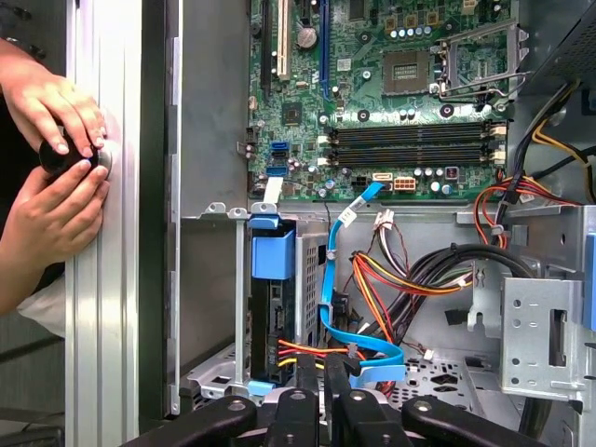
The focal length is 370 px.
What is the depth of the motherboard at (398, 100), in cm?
35.0
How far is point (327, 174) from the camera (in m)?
0.366
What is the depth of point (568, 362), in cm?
18.3
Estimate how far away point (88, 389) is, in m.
0.475
